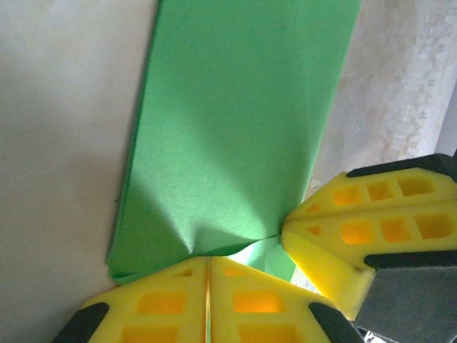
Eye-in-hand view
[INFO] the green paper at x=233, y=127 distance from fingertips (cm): 4
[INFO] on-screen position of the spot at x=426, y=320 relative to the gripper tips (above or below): below
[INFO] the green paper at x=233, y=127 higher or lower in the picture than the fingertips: higher
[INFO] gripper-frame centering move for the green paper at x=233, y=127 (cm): right 1; up 4
